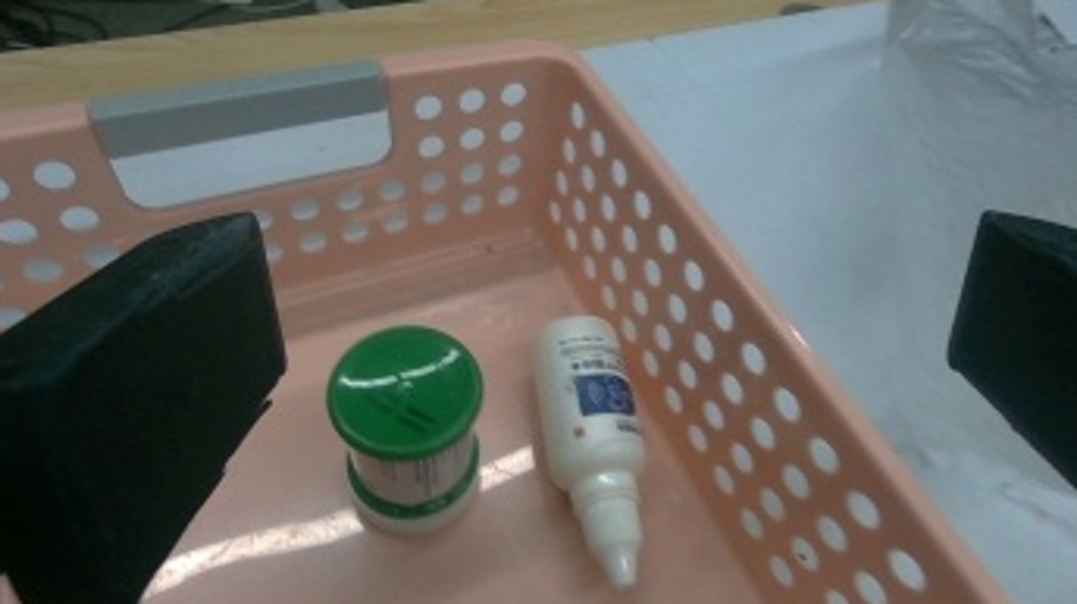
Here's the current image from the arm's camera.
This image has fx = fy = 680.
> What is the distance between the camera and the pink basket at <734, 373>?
19 centimetres.
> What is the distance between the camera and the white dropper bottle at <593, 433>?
20 centimetres.
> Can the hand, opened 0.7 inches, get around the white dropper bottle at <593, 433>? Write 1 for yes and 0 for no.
0
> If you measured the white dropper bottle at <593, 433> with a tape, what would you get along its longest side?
8 centimetres.
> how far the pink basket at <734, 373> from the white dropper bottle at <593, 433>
5 centimetres.
